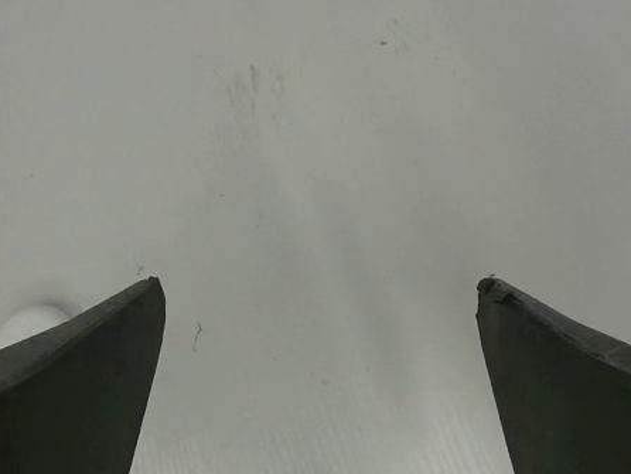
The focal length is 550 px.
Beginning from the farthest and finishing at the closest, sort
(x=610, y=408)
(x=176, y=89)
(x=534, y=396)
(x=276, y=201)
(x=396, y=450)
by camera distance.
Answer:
1. (x=176, y=89)
2. (x=276, y=201)
3. (x=396, y=450)
4. (x=534, y=396)
5. (x=610, y=408)

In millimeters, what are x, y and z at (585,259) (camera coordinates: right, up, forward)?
(164, -14, 332)

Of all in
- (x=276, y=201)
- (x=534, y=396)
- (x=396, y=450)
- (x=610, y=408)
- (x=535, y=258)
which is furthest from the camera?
(x=276, y=201)

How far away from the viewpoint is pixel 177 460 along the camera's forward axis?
0.324 meters

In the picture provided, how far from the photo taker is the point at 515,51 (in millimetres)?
374

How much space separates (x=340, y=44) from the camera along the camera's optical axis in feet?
1.269

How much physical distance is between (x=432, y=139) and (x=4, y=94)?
0.308 meters

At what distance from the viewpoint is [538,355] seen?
0.107 metres

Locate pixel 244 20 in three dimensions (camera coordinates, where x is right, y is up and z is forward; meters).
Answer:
(-0.052, 0.158, 0.399)

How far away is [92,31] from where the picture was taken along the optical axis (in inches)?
16.10

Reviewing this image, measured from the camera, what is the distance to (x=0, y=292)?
36.1cm

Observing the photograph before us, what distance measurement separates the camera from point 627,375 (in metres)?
0.082

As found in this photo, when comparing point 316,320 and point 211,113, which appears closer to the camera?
point 316,320

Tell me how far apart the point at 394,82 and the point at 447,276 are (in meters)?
0.138

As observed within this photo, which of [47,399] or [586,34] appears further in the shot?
[586,34]

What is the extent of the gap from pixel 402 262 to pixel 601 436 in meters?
0.260

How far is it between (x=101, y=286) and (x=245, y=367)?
0.355 feet

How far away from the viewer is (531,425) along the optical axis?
111 mm

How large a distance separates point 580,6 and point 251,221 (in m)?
0.275

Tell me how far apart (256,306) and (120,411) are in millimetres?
225

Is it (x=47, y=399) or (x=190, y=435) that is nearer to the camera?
(x=47, y=399)

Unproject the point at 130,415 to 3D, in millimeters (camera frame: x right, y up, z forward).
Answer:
(-41, -40, 125)

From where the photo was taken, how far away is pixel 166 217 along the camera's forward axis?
36.4 cm
